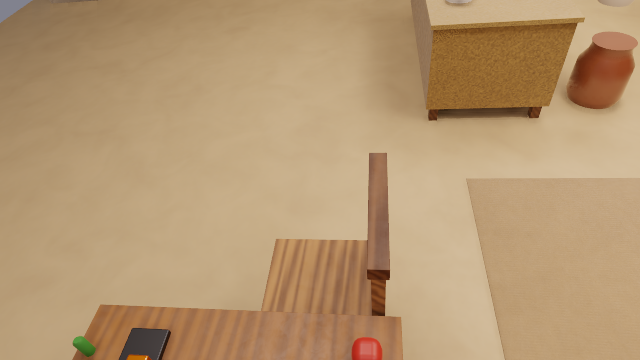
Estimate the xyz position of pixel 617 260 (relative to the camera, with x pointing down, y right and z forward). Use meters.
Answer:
(0.400, 1.479, 2.061)

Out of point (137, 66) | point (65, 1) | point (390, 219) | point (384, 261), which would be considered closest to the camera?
point (384, 261)

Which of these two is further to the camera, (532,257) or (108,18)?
(108,18)

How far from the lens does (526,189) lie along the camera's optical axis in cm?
244.5

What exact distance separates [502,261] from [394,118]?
1341mm

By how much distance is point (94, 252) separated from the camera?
244.6 cm

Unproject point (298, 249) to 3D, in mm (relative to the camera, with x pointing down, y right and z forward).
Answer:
(293, -91, 1748)

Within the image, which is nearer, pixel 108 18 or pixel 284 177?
pixel 284 177

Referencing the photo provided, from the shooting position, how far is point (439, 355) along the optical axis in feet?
6.007

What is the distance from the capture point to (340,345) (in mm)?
1158

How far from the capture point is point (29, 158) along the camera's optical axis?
3.168m

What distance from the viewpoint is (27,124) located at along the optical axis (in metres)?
3.513

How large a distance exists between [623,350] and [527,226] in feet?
2.307

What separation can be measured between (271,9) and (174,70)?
1458 mm

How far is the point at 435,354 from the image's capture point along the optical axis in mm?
1836

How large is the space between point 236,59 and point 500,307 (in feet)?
10.272

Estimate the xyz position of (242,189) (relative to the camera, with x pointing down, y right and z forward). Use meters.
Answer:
(0.062, -0.504, 2.696)

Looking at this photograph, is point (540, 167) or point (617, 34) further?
point (617, 34)

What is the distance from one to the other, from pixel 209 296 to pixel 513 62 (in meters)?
2.277

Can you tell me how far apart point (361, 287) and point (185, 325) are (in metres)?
0.661

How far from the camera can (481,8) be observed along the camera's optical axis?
2552 millimetres

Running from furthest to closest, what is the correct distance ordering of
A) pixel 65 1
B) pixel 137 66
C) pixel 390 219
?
pixel 65 1 > pixel 137 66 > pixel 390 219

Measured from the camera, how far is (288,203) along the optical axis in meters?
2.568
